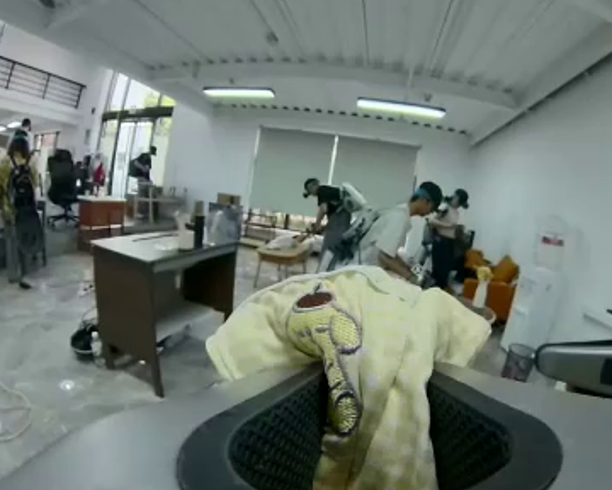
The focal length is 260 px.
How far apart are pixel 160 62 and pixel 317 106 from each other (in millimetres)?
2659

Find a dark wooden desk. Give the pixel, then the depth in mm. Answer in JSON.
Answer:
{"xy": [160, 291], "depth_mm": 1602}

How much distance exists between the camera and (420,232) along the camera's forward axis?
4540 millimetres

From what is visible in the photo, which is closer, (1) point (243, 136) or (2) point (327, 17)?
(2) point (327, 17)

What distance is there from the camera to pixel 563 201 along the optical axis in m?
1.61

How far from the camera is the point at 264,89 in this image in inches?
130.10

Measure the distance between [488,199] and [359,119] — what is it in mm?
2680

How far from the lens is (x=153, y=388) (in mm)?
1262

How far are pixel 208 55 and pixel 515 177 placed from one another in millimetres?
4397

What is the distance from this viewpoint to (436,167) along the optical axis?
4.12m

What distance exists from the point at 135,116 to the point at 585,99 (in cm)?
702.2

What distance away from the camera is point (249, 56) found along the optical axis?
2968 millimetres

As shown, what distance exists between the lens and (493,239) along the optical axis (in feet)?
9.76

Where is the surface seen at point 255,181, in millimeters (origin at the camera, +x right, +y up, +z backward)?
(-984, 1217, -4950)

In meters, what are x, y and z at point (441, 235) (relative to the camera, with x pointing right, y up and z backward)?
(1.594, 0.109, -2.772)

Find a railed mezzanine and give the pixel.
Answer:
[5, 77]

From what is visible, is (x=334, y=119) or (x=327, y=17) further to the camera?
(x=334, y=119)

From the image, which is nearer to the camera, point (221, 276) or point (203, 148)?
point (221, 276)

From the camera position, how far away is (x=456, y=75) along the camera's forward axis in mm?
2310
